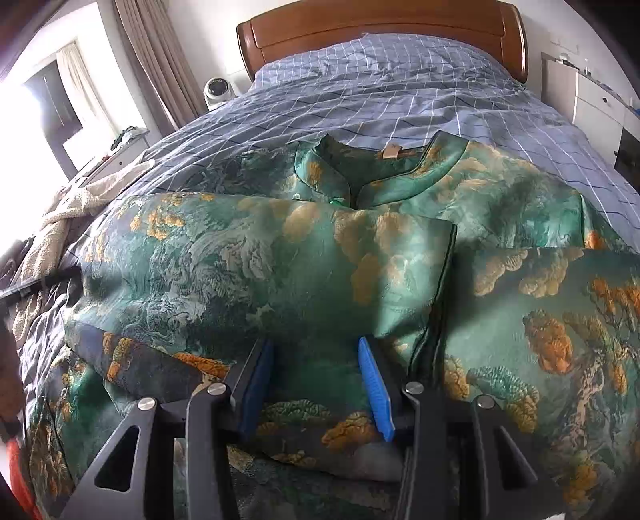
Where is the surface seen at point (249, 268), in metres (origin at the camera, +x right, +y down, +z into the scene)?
(-0.036, -0.005, 0.131)

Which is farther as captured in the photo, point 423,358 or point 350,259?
point 350,259

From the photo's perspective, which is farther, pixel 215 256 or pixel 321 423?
pixel 215 256

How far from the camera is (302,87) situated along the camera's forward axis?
2.395 feet

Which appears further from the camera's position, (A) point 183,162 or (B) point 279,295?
(A) point 183,162

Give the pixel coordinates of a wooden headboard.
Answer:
(380,24)

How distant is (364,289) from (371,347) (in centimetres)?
3.0

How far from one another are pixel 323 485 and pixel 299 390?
46 millimetres

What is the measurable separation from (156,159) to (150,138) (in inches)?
64.07

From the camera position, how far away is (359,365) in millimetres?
107

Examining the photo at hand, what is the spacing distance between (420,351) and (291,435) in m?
0.066

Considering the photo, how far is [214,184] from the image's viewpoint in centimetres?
21.9

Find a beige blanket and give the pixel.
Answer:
[67,211]

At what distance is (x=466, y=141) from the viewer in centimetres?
17.1

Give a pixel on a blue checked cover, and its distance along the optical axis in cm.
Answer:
(392,88), 49.8 cm

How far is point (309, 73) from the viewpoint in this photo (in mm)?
899

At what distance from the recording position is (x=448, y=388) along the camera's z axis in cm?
8.3

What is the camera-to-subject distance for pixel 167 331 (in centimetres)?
12.4

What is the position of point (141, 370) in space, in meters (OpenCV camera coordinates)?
(-0.098, 0.053, 0.106)

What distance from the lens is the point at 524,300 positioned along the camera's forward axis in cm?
8.9
